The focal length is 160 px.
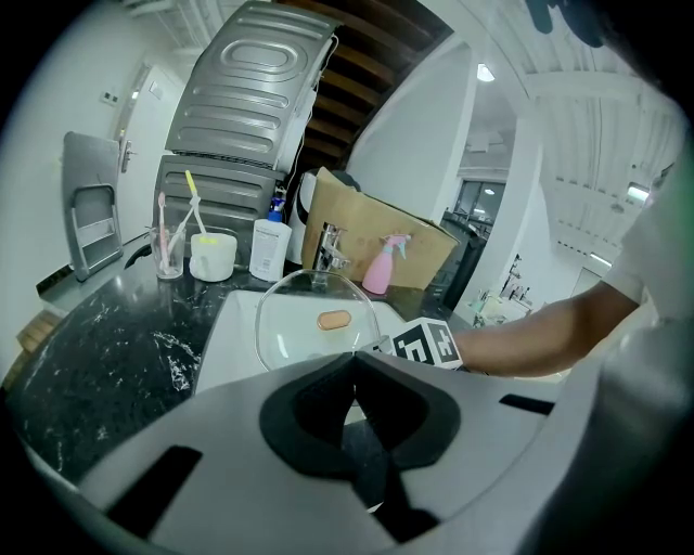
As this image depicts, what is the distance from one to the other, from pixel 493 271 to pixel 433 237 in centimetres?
108.5

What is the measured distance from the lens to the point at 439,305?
62.7 cm

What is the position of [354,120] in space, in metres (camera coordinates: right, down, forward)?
(0.045, -1.692, 1.434)

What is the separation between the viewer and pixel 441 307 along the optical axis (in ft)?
2.02

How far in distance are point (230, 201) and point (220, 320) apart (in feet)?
1.69

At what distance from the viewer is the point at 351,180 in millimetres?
1253

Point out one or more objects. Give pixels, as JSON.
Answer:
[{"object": "counter", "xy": [98, 369]}]

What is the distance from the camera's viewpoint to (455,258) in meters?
1.25

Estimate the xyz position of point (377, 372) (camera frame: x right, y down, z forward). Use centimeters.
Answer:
(1.5, 5.3, 7.8)

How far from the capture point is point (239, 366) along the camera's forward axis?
226mm

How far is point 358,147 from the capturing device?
6.188 ft

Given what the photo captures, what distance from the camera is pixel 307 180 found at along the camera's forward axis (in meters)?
1.26

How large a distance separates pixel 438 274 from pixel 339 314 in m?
1.16

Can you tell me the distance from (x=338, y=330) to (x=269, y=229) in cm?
27.9

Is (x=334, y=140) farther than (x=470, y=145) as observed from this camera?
No

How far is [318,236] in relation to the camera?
622 mm

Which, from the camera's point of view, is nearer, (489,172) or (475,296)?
(475,296)

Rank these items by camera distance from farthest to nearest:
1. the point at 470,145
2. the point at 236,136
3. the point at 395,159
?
the point at 470,145, the point at 395,159, the point at 236,136
